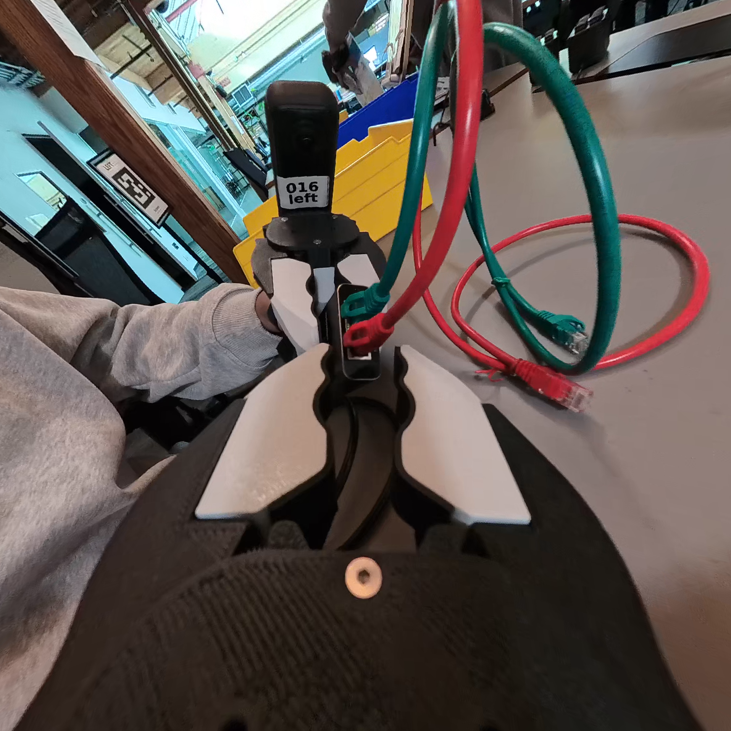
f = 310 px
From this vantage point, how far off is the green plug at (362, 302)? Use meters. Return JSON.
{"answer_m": 0.146}

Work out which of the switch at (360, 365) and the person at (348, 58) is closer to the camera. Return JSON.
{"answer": "switch"}

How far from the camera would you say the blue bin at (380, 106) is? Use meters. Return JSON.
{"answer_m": 0.704}

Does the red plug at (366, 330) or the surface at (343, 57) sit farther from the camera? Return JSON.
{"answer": "surface at (343, 57)"}

